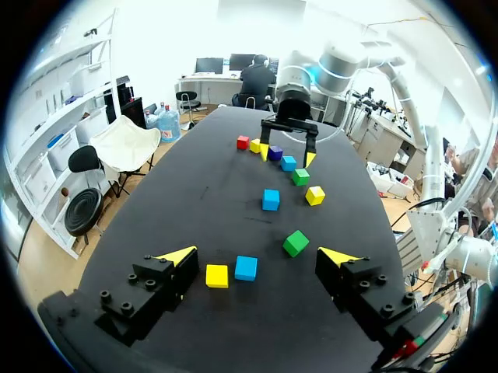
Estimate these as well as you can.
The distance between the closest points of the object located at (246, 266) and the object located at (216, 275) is 1.1 cm.
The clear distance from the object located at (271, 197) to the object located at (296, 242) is 6.7 cm.
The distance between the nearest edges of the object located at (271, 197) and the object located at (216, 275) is 14.4 cm.
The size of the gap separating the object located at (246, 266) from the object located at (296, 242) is 6.0 cm.
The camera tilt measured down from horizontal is 44°.
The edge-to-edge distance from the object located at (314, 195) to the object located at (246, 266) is 18.5 cm.
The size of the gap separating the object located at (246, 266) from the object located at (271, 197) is 11.8 cm.
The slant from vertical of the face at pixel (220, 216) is 90°.
